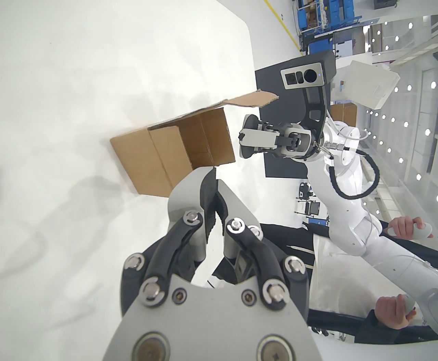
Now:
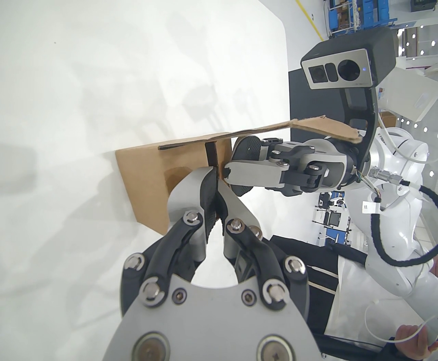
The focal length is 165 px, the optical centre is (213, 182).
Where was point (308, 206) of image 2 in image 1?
[290, 198]
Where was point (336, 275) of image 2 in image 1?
[312, 251]
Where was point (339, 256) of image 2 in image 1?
[314, 234]
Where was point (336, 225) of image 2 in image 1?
[317, 213]
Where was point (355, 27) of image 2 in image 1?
[322, 25]
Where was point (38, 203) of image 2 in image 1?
[44, 179]
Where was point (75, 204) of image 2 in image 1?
[74, 181]
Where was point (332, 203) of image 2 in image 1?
[311, 194]
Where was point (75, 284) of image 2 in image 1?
[76, 250]
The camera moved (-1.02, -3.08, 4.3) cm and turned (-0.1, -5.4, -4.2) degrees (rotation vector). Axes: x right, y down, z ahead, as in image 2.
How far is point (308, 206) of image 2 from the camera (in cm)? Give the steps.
Match in image 1: (290, 198)
Lens distortion: small
Corrected for the turn = (290, 198) rotated by (0.1, 5.4, 4.2) degrees = (308, 205)
Shift in y = 205 - 206 = -1 px, too small to triangulate
Depth ≈ 477.0 cm
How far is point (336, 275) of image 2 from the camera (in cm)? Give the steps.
Match in image 1: (312, 251)
Lens distortion: too large to triangulate
Depth ≈ 61.6 cm
